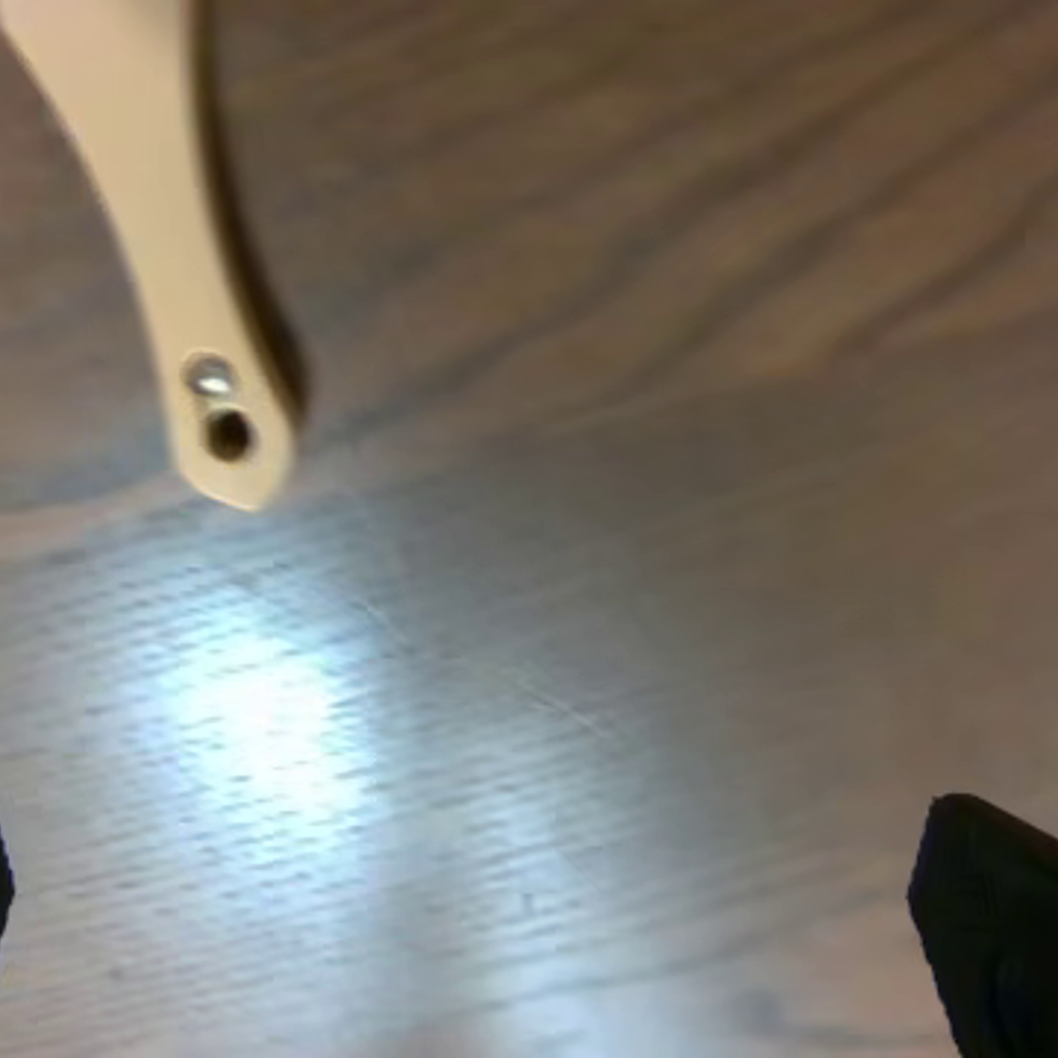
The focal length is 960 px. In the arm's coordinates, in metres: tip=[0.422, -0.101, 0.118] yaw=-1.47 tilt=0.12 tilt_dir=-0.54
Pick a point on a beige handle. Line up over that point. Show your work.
Beige handle: pixel (113, 48)
Going straight down, the gripper lands at: (414, 495)
Gap right in the image ≈ -0.052 m
Gap up in the image ≈ 0.089 m
Image right, in the arm's axes = (cos(yaw), sin(yaw)) = (cos(-1.47), sin(-1.47)) = (0.101, -0.995)
Image up, in the arm's axes = (-sin(yaw), cos(yaw)) = (0.995, 0.101)
Move = gap right × image right + gap up × image up = -0.052 × (0.101, -0.995) + 0.089 × (0.995, 0.101) = (0.083, 0.061) m
New position = tip + move = (0.422, -0.101) + (0.083, 0.061) = (0.505, -0.040) m
Length of the move = √(0.083² + 0.061²) = 0.103 m
Already lined up (within 0.02 m)? 0.103 ≥ 0.02, so no
